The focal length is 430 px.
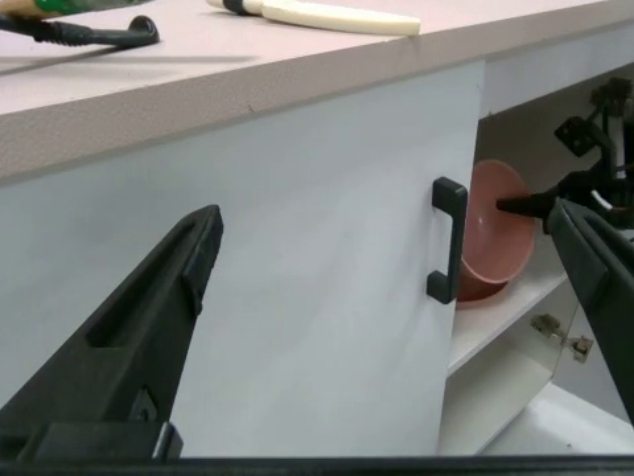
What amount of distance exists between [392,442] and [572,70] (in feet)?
1.225

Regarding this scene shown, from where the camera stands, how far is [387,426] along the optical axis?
381 millimetres

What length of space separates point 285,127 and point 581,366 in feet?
2.523

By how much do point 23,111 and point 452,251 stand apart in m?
0.262

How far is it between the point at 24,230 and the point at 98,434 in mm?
113

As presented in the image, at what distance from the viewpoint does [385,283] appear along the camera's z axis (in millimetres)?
301

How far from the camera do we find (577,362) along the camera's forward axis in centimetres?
72.7

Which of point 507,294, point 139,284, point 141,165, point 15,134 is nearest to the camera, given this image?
point 139,284

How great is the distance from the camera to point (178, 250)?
0.108m

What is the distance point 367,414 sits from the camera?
351 mm

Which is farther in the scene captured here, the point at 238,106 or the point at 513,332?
the point at 513,332

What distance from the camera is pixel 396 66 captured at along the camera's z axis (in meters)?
0.212

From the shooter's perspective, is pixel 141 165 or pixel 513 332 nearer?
pixel 141 165

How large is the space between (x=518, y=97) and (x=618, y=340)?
28.4 cm

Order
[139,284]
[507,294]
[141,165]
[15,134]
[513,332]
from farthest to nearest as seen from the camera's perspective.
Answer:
[513,332]
[507,294]
[141,165]
[15,134]
[139,284]

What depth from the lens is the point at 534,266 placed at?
61.7cm

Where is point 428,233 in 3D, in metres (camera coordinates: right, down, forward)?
(0.083, -0.003, 0.313)

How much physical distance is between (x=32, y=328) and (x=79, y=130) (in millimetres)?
76

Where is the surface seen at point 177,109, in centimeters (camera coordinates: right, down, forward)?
(-4.9, -4.6, 16.0)

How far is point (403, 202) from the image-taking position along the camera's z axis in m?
0.280

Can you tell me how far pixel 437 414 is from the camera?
1.493 ft

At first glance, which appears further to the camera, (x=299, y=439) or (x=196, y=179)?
(x=299, y=439)

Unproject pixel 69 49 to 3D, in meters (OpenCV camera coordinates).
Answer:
(-0.109, -0.083, 0.205)
